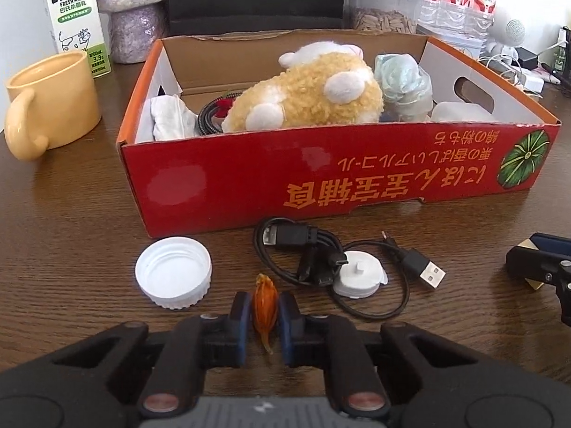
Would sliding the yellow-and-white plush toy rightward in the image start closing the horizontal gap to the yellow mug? no
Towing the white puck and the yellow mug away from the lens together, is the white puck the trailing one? yes
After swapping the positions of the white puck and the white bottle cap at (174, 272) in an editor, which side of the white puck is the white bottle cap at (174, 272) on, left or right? right
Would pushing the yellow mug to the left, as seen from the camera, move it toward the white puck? no
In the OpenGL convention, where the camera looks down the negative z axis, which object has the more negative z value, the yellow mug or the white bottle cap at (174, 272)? the yellow mug
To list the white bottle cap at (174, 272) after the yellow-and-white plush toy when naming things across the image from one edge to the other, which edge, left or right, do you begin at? right
